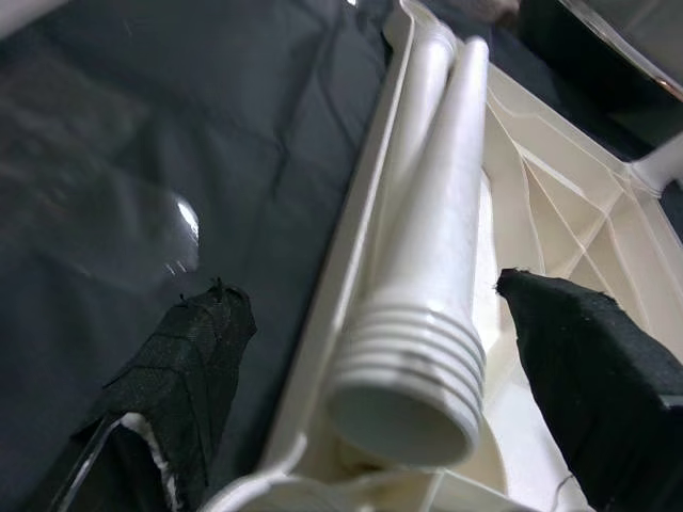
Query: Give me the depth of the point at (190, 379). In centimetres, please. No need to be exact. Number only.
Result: 7
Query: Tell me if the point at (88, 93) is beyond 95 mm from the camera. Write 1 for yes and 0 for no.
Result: 1
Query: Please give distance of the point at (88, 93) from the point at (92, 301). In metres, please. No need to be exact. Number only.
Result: 0.11
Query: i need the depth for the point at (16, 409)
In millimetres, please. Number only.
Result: 130
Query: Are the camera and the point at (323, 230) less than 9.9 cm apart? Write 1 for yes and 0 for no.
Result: 0
